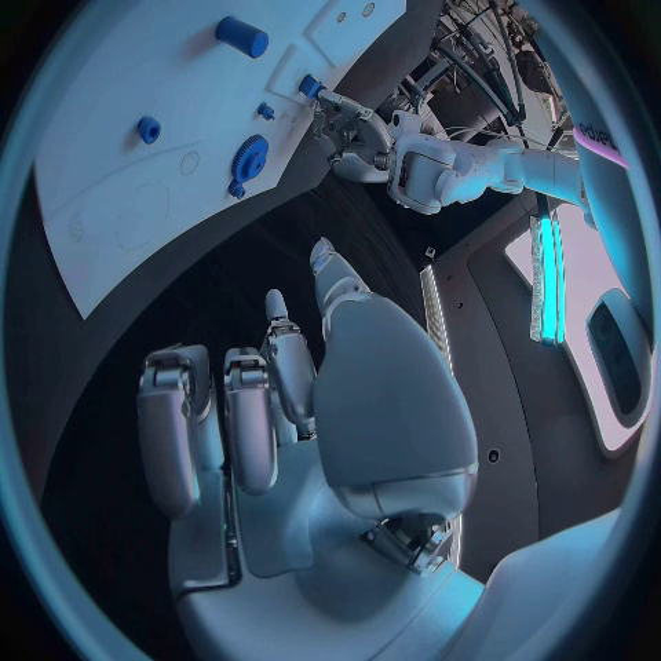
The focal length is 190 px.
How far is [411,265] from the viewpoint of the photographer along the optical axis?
2.658m

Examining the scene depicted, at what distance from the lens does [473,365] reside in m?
1.575

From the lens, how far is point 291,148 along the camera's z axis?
291 millimetres

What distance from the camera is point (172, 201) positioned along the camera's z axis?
0.142 metres

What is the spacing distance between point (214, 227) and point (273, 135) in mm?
172

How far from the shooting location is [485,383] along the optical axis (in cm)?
139.1

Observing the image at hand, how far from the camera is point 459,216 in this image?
232.3cm

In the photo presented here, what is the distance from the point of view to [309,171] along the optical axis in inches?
20.04

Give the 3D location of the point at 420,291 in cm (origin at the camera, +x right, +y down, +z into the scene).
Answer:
(150.1, -49.3, 268.6)

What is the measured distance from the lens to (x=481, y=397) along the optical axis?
1368mm

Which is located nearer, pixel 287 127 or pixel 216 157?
pixel 216 157

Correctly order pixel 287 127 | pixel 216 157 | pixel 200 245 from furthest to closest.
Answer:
pixel 200 245 > pixel 287 127 > pixel 216 157

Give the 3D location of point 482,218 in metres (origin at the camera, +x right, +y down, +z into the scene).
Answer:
(2.664, -1.523, 2.258)

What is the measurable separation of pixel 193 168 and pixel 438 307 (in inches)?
109.75

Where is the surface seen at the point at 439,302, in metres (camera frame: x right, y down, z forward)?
(1.629, -0.319, 2.344)

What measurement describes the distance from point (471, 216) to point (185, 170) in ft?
11.838

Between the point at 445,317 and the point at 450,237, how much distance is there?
4.190 feet

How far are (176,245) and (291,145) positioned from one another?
24.7 cm

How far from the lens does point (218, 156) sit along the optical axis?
15.7 cm

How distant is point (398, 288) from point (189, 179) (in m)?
2.016

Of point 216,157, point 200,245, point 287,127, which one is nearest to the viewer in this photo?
point 216,157

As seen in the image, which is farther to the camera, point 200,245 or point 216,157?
point 200,245
